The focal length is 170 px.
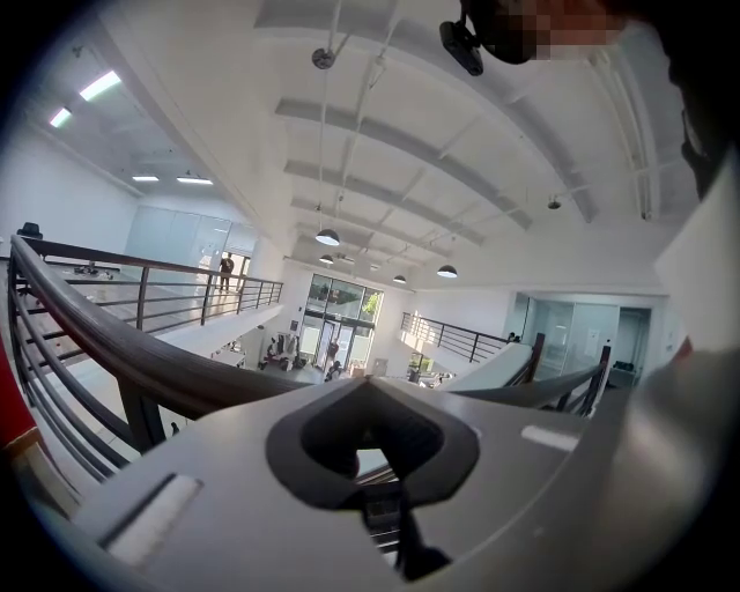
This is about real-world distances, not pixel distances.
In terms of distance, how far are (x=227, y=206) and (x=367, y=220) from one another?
3942 mm

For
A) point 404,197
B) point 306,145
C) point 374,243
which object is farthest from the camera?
point 374,243

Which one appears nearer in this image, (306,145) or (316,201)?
(306,145)

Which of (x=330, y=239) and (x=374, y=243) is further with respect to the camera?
(x=374, y=243)

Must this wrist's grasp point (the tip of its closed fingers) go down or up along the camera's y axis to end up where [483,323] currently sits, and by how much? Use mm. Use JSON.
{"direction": "down", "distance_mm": 677}

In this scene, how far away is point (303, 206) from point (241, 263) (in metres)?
2.54

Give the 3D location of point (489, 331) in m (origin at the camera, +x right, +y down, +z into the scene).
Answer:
(3.182, 0.917, 3.939)

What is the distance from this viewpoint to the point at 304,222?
5.62 m

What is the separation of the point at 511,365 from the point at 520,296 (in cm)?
267.6

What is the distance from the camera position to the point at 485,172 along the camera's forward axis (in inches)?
88.33

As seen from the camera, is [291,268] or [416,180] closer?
[416,180]

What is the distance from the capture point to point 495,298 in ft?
13.04

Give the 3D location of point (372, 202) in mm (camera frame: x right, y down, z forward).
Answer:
(153, -2291, 3993)

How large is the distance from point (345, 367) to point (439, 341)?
3744 mm

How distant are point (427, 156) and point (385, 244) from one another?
147.77 inches

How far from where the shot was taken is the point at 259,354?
6193 mm

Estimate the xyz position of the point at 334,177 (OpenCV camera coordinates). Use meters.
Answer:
(-0.682, -2.539, 3.292)

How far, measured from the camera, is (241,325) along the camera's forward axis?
10.576ft

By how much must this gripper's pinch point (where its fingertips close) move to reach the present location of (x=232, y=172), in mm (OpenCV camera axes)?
(-1822, -1729, 1623)

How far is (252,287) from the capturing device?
3.82 metres

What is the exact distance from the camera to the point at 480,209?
10.519 ft

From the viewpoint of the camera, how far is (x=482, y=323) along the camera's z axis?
13.675 feet

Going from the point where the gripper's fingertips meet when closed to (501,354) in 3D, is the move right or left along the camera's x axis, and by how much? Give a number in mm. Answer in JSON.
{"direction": "right", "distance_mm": 2187}

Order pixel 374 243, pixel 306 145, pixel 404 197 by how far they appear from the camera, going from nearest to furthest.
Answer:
1. pixel 306 145
2. pixel 404 197
3. pixel 374 243

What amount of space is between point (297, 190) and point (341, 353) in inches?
224.38

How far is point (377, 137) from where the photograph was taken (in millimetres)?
2071

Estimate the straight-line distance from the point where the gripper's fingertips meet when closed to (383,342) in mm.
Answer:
6896
